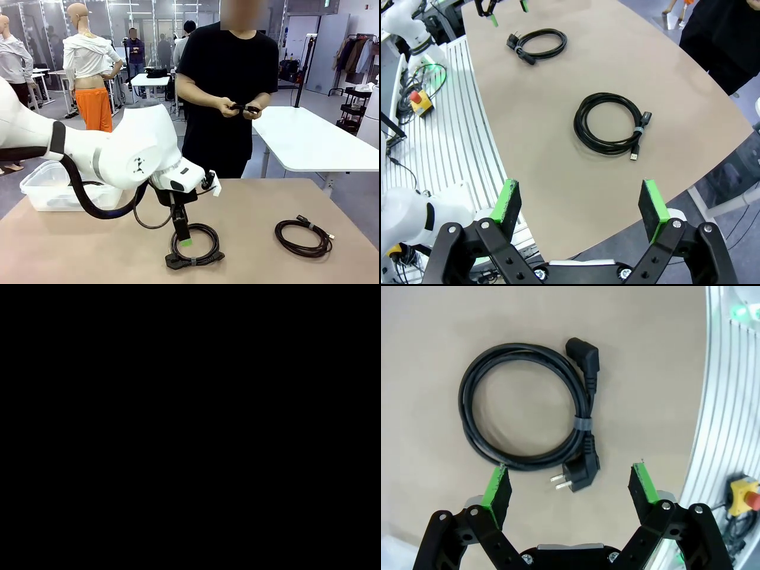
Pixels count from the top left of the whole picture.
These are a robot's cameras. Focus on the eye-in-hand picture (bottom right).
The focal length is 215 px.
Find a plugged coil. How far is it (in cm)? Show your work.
Position in the image: (582, 424)
Edge pixels: (528, 343), (529, 470)
Span in pixels = sqrt((529 - 528)^2 + (470 - 343)^2) = 127 px
True span: about 14.2 cm
Depth = focal length * true span / span in pixels = 215 * 14.2 / 127 = 24.0 cm
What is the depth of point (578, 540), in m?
0.285
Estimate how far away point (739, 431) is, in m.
0.391
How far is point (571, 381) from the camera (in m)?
0.218
